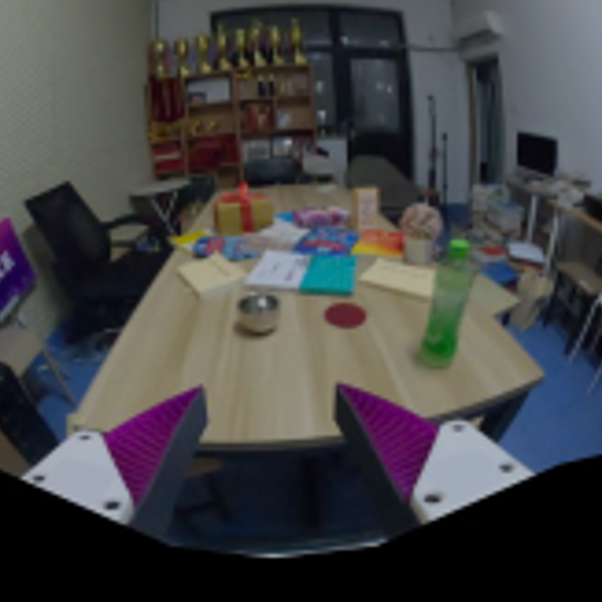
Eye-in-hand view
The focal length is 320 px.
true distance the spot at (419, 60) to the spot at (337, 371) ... 3.95m.
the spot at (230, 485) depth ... 1.06m.
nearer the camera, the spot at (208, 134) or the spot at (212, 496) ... The spot at (212, 496).
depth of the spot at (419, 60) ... 2.83m.
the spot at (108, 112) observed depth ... 1.96m.
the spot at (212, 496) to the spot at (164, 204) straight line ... 2.62m.
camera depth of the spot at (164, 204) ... 2.77m.
